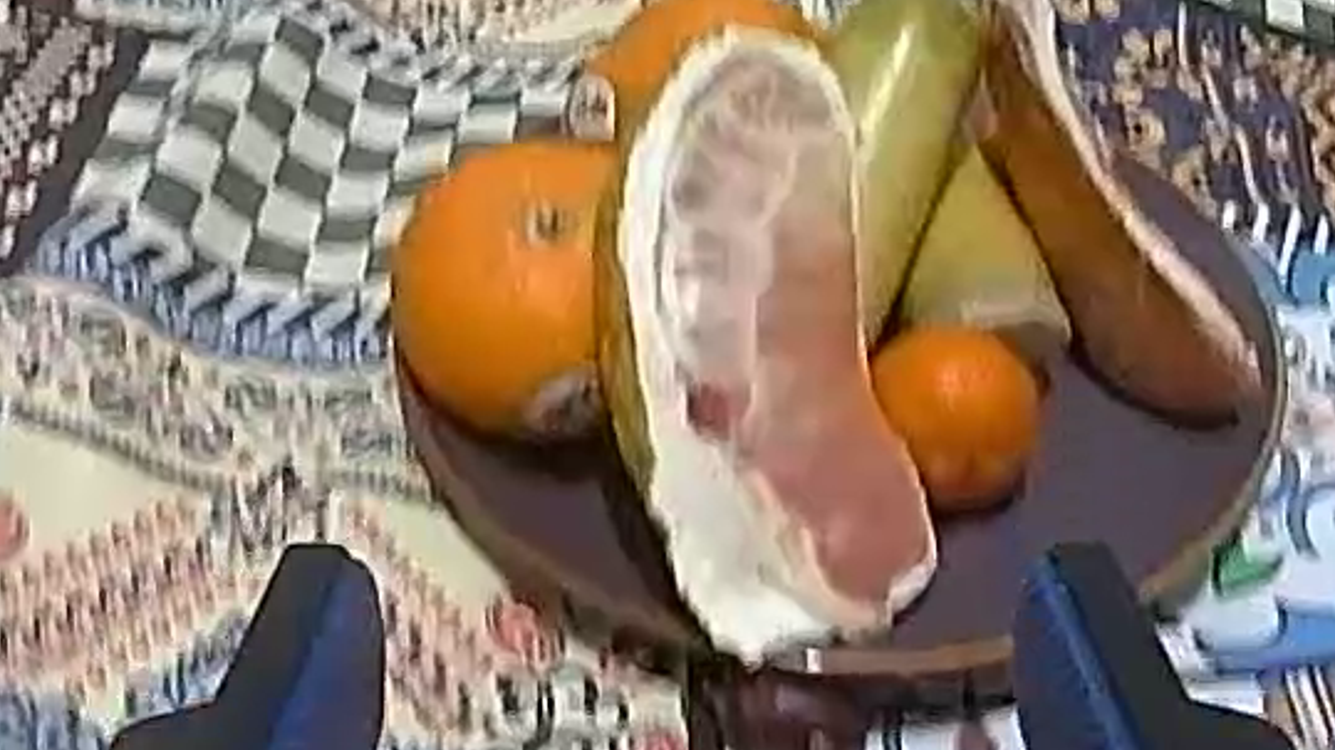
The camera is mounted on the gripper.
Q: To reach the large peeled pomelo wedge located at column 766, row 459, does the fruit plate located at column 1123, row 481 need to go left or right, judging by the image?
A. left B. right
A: A
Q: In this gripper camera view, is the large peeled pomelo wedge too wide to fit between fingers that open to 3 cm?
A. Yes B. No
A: A
